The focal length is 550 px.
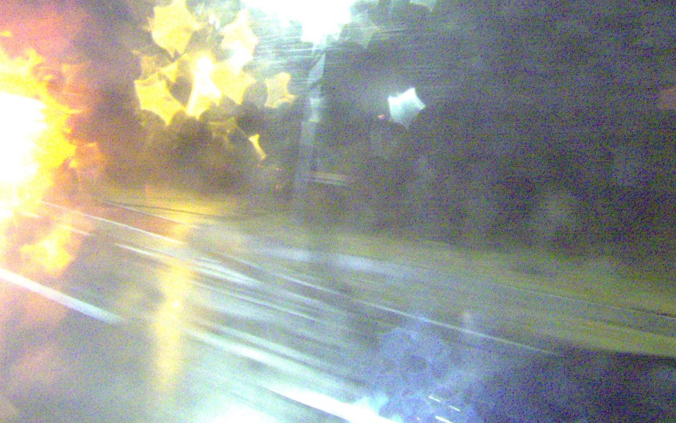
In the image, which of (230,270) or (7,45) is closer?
(230,270)

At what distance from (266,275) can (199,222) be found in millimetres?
10128

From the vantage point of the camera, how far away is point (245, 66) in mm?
12837

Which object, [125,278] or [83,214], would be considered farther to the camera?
[83,214]

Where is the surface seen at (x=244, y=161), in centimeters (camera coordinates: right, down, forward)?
(-825, -433, 5019)

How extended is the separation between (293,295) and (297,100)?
12.8 feet

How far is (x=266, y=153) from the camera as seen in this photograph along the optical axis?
52113 millimetres

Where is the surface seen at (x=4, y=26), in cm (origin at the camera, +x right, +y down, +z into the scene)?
(-1170, -630, 2104)

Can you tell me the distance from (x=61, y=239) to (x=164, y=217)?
27.7ft

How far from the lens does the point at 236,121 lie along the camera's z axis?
5486 cm

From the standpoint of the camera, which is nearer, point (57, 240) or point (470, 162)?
point (57, 240)

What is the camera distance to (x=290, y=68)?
475 inches

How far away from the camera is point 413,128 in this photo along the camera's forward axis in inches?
908

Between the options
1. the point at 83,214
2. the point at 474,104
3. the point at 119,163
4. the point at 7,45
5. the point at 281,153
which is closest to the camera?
the point at 83,214

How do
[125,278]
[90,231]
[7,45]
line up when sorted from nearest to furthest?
[125,278] < [90,231] < [7,45]

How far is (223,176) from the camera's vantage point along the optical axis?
46659 mm

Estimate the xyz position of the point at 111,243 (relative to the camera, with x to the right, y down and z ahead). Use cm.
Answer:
(-467, 65, 1210)

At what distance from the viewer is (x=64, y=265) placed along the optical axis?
28.8ft

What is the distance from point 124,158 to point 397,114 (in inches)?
1087

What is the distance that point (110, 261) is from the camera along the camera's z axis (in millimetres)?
9904

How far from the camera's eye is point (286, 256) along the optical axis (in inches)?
512

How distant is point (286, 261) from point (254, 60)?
452 cm

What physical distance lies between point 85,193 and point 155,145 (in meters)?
23.2
